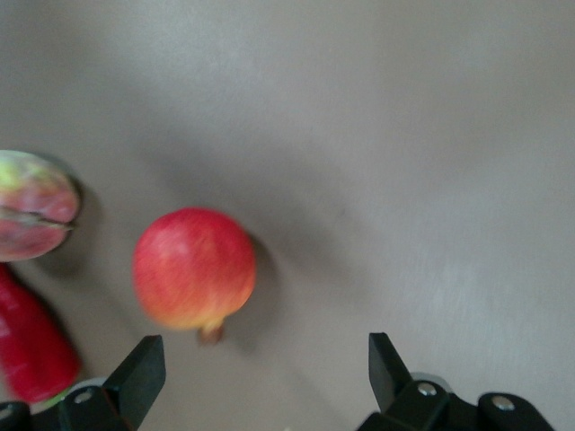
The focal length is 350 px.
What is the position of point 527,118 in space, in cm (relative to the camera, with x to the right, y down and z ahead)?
(15.9, -6.6, 23.0)

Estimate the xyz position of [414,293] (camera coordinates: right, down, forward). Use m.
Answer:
(0.086, 0.053, 0.239)

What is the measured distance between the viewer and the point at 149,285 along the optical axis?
20.1 centimetres

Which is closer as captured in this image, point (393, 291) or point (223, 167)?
point (393, 291)

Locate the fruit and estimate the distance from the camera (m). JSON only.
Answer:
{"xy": [194, 267], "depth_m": 0.197}

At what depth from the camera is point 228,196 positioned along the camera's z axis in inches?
10.30

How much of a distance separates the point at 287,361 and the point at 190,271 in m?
0.107

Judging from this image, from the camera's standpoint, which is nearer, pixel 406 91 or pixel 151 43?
pixel 406 91

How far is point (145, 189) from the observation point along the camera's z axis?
0.272m

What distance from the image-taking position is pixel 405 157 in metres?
0.242

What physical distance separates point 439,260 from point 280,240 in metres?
0.111

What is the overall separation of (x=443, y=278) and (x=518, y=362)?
72mm

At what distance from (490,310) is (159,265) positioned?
21.4 centimetres

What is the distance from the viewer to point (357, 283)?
246mm

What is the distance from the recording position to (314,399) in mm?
248

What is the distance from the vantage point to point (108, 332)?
275 millimetres

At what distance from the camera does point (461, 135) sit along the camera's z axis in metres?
0.236

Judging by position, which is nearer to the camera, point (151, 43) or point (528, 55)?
point (528, 55)
